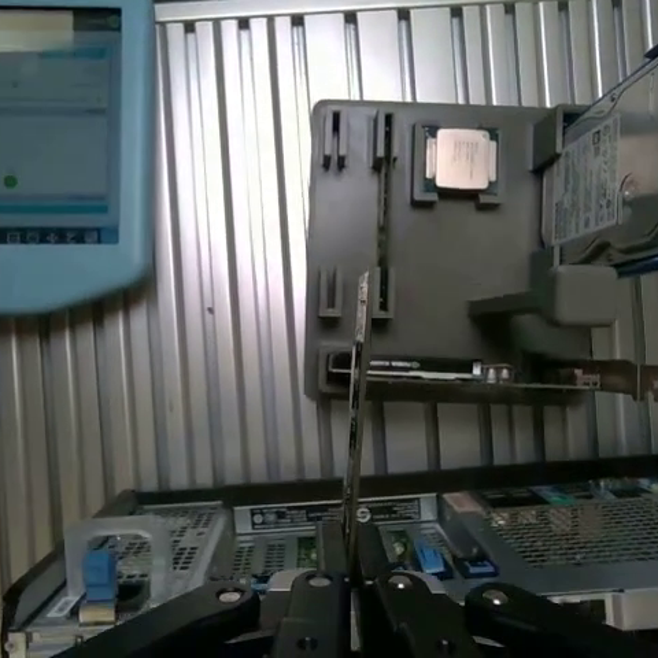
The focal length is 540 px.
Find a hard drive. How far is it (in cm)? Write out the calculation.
Pixel: (624, 185)
Edges: (631, 267), (644, 64)
Size in pixels = sqrt((644 - 631)^2 + (267 - 64)^2) = 203 px
True size: about 10.3 cm
Depth = focal length * true size / size in pixels = 540 * 10.3 / 203 = 27.4 cm
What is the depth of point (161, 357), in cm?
39.6
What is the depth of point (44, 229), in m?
0.36
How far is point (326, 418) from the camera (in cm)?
39.8
